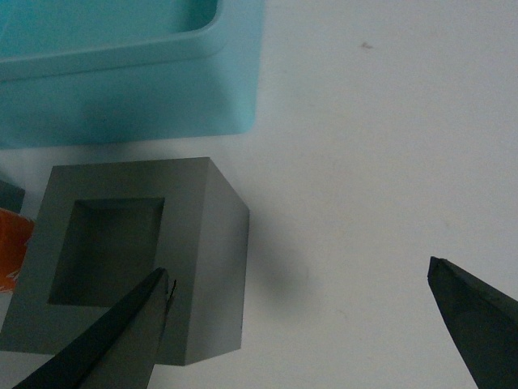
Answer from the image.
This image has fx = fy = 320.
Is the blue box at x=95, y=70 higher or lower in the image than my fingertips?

Higher

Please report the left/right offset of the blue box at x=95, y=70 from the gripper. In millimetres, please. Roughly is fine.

Left: 98 millimetres

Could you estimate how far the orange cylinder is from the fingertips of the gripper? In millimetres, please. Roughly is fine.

Roughly 162 millimetres

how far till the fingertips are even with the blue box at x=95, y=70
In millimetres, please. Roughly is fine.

Roughly 111 millimetres

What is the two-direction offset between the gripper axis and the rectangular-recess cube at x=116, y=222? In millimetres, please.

Left: 81 millimetres, down: 22 millimetres

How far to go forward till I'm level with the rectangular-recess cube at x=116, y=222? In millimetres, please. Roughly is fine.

Roughly 59 millimetres

